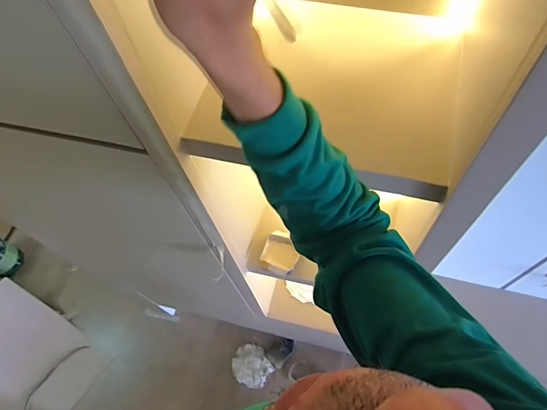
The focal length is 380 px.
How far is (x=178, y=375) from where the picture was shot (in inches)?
67.70

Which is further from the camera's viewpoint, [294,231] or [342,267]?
[294,231]

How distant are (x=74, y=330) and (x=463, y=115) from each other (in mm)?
1980

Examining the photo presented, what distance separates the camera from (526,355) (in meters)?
1.333

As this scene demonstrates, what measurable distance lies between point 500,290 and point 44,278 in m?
2.056

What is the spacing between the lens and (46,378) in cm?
174.9

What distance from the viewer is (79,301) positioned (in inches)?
74.17

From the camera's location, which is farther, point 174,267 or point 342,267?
point 174,267

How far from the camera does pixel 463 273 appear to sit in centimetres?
136.1

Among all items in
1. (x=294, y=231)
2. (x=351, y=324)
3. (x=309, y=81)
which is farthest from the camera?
(x=309, y=81)

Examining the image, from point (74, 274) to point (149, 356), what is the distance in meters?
0.530

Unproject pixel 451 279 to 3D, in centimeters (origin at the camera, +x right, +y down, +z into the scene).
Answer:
(67.9, 28.5, 139.3)

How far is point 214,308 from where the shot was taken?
1.756 meters

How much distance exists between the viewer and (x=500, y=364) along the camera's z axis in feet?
0.793

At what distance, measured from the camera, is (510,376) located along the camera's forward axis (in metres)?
0.234

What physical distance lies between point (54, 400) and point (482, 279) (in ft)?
6.197

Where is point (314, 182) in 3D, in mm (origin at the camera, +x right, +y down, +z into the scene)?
(35, -19, 316)

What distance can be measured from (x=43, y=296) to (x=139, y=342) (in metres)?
0.602

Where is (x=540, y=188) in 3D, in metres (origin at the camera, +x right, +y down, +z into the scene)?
(0.750, -0.048, 1.014)

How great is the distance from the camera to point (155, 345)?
5.728ft

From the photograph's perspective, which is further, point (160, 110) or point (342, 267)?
point (160, 110)

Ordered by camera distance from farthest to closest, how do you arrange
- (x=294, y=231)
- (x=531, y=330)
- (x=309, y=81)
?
(x=531, y=330), (x=309, y=81), (x=294, y=231)

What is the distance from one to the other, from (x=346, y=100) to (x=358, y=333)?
0.391 m
